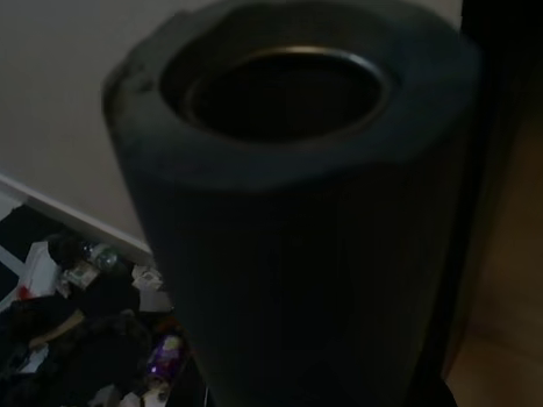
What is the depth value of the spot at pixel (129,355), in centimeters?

59.8 centimeters

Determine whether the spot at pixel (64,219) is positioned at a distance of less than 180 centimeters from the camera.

yes

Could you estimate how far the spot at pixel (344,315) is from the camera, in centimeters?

4.7 centimeters

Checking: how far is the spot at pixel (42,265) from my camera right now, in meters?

0.719 meters

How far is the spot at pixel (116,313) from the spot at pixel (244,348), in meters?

0.648 meters

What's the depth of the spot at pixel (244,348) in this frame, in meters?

0.049 meters

